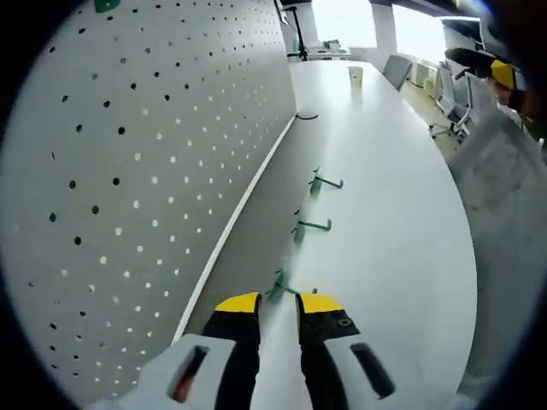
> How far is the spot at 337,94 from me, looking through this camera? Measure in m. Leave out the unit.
0.501
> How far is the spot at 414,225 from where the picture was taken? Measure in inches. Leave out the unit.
7.1
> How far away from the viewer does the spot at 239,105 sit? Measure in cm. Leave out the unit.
20.6
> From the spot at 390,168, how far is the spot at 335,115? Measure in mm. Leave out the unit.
222
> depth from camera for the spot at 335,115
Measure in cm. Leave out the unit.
39.0
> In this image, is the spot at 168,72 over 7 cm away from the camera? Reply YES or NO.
YES
